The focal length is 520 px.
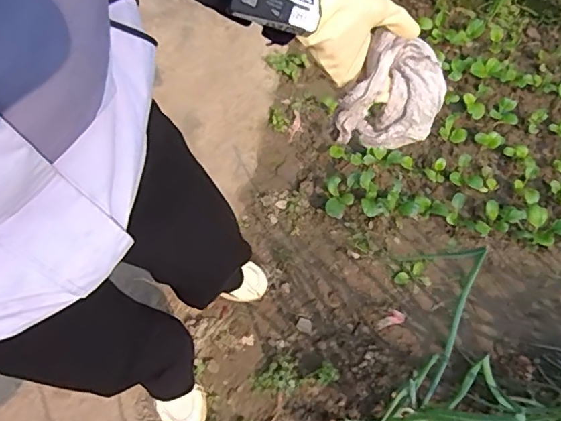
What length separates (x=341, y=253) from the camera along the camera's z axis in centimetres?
133.2

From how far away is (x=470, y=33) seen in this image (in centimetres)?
182.4

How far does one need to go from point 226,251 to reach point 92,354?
0.787ft

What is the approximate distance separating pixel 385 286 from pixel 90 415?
746 mm

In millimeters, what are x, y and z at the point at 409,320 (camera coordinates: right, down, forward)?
(332, 280, 1289)

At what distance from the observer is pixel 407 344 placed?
1.263m

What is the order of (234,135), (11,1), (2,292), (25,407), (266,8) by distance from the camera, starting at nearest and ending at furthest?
(11,1)
(2,292)
(266,8)
(25,407)
(234,135)

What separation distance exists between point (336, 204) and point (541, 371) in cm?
64.9

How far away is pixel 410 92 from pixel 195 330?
89.3 centimetres

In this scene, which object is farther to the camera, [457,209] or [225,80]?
[225,80]

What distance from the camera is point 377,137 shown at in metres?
0.571

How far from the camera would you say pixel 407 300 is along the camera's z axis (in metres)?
1.298

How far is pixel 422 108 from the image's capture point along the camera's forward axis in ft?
1.775

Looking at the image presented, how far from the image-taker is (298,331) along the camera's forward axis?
1.275 metres

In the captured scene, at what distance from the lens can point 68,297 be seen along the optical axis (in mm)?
390

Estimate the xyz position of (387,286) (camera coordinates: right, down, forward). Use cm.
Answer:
(27.6, 19.4, 130.0)

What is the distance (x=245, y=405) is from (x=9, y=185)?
3.456 ft

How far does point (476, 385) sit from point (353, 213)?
53.2cm

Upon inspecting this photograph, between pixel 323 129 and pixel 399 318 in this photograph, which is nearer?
pixel 399 318

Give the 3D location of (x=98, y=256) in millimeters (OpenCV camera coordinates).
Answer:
(-127, 32, 378)

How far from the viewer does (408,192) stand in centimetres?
152.4

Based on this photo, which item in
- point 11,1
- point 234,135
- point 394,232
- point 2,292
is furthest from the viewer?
point 234,135

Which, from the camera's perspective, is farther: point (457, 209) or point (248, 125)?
point (248, 125)
